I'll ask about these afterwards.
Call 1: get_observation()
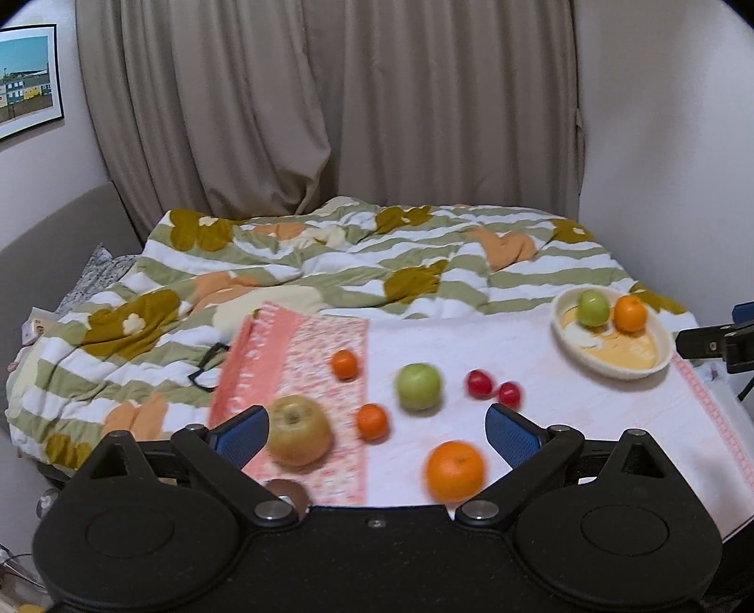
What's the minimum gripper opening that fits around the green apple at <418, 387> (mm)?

52mm

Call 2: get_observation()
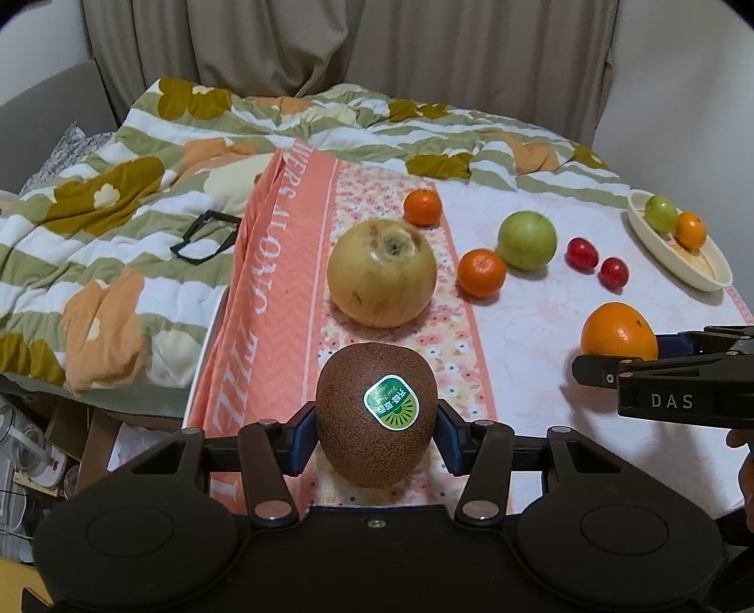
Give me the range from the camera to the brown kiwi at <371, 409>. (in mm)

123mm

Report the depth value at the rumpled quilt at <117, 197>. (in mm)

621mm

